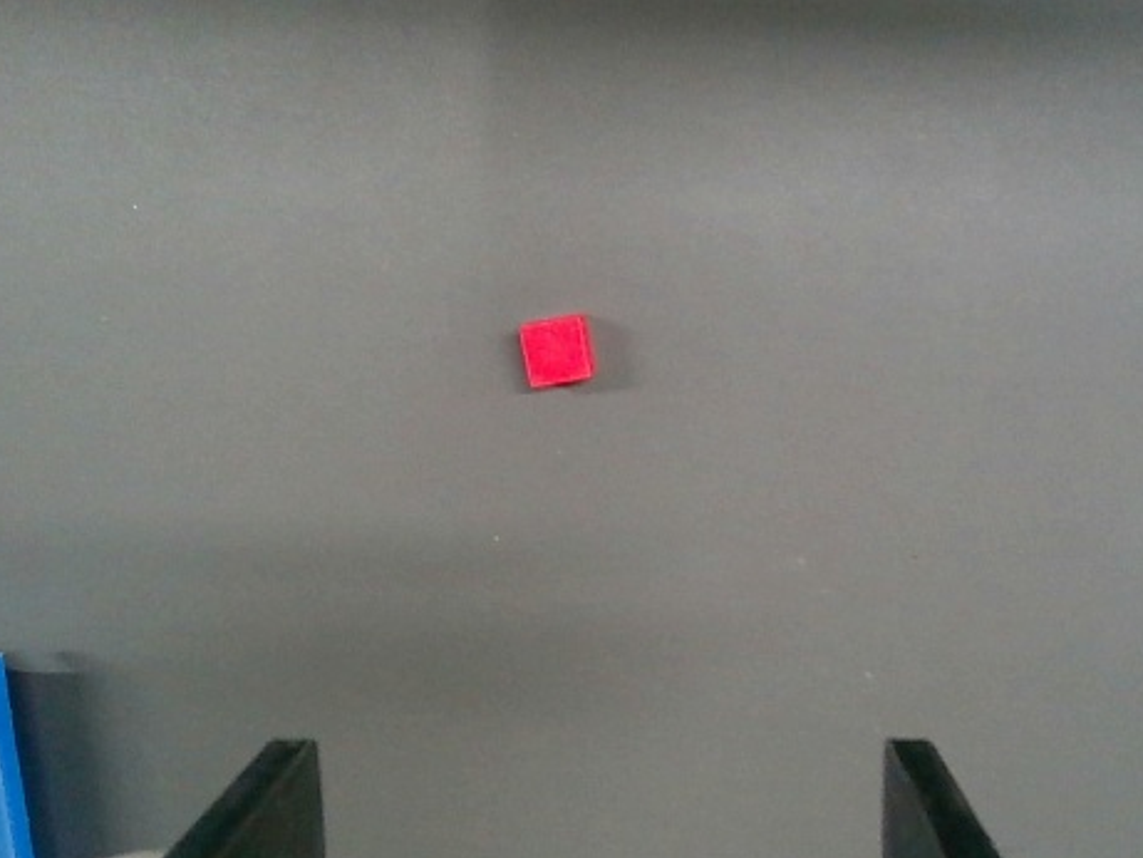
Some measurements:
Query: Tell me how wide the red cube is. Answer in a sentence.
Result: A grasp on the red cube requires a jaw opening of about 42 millimeters.
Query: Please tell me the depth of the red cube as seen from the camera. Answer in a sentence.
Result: The camera sees the red cube at a depth of 584 millimeters.
